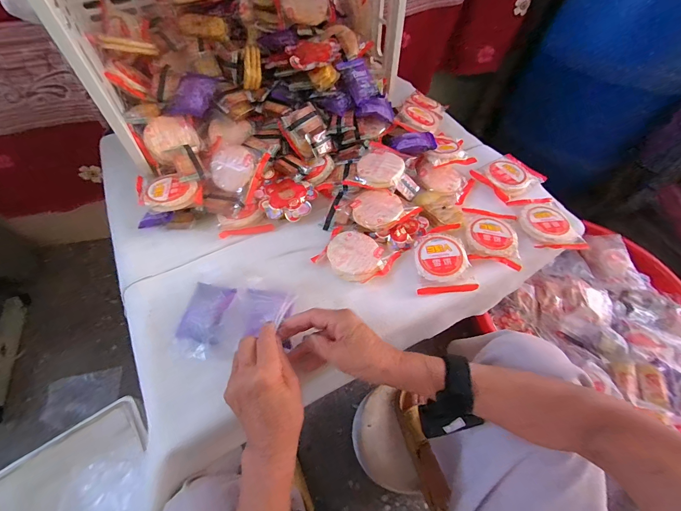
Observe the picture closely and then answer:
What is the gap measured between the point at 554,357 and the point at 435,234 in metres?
0.218

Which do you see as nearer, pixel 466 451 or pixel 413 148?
pixel 466 451

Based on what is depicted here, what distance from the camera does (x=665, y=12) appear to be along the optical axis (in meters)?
0.756

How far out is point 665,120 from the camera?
2.869 feet

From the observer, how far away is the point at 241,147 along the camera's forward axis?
0.511 meters

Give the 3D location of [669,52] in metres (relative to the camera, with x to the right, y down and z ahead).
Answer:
(0.828, -0.510, 0.795)

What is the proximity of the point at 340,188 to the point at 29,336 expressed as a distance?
3.009ft

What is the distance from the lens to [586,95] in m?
1.035

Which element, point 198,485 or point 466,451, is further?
point 466,451

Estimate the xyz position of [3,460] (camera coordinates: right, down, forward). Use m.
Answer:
(-0.756, 0.461, 0.700)

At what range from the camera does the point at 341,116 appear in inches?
21.93

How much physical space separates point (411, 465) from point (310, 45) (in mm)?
828

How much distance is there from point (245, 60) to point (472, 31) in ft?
2.672

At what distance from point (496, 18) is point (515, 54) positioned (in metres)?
0.260

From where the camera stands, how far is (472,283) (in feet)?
1.484

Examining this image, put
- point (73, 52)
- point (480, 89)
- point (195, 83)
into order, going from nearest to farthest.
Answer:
point (73, 52), point (195, 83), point (480, 89)

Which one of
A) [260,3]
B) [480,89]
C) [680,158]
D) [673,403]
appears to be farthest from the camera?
[480,89]

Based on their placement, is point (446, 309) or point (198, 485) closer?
point (198, 485)

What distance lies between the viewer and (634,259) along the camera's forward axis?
0.863 metres

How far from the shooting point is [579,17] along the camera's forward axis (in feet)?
3.036

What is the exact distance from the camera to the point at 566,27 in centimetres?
97.0

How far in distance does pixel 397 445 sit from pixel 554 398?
45.7 centimetres

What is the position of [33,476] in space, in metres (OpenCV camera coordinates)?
(-0.523, 0.377, 0.531)
